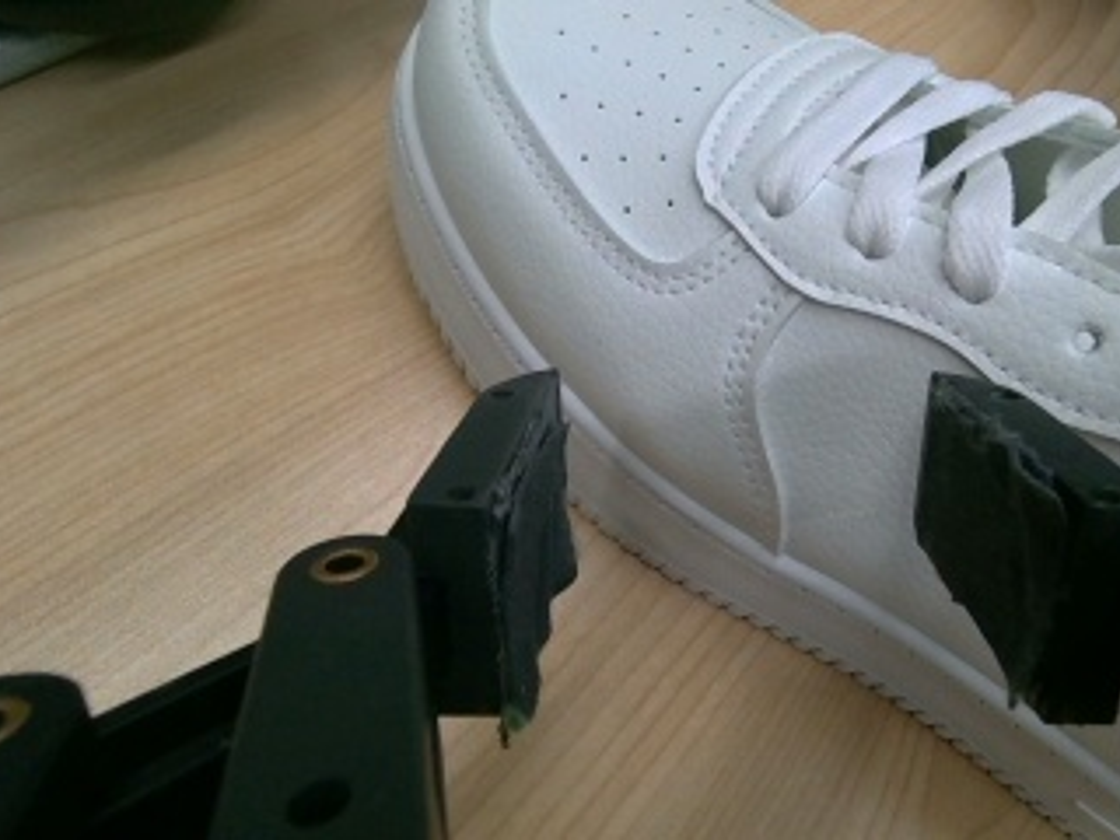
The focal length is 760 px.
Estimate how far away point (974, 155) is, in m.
0.119
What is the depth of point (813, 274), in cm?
11.7
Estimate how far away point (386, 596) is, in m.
0.065
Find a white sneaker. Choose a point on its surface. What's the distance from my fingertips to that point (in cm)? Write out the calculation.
Where the fingertips would meet: pixel (736, 433), depth ~ 11.2 cm
White sneaker: pixel (691, 232), depth ~ 12.5 cm
Forward = object depth - fingertip depth = 12.5 - 11.2 = 1.3 cm
Right of the fingertips ~ -0.6 cm
Down from the fingertips ~ -3.3 cm
Total distance = sqrt(forward**2 + right**2 + down**2) = sqrt(1.3**2 + (-0.6)**2 + (-3.3)**2) = 3.6 cm
